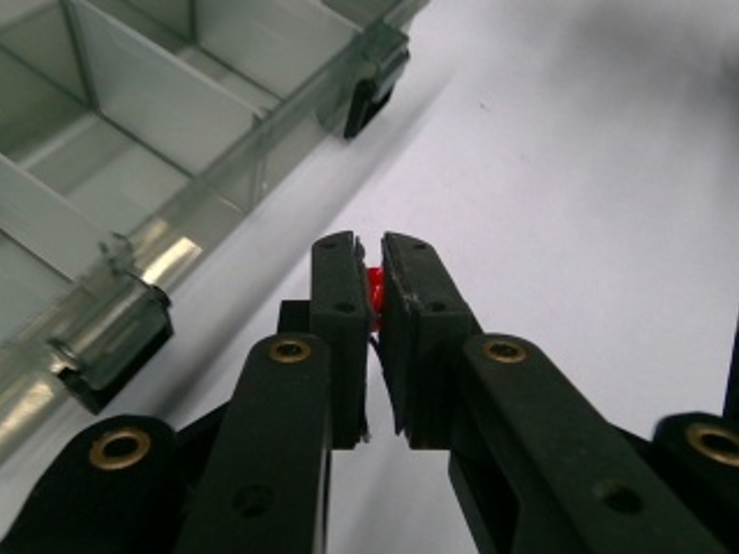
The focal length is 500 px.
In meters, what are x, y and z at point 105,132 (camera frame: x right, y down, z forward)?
(-0.085, -0.046, 0.155)

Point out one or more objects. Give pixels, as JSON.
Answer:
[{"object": "red push pin", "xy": [375, 292]}]

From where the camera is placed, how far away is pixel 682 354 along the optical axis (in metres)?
0.176

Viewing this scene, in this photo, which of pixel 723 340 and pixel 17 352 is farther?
pixel 723 340

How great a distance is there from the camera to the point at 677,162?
9.03 inches

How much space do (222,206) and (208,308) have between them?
0.029 meters

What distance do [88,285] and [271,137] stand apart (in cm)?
6.1

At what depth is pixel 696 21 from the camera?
0.986ft

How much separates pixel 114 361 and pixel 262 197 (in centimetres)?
7.1

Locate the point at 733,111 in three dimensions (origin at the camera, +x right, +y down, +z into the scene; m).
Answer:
(0.183, -0.083, 0.263)

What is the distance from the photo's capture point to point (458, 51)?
8.93 inches

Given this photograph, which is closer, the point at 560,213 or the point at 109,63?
the point at 109,63

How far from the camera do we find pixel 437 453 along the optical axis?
0.444ft

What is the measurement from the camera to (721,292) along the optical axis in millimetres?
197

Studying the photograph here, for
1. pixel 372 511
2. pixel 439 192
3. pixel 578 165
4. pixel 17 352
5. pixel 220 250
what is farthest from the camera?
pixel 578 165

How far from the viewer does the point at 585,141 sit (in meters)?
0.219

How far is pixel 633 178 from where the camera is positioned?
0.708 ft

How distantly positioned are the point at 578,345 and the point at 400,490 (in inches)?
3.06
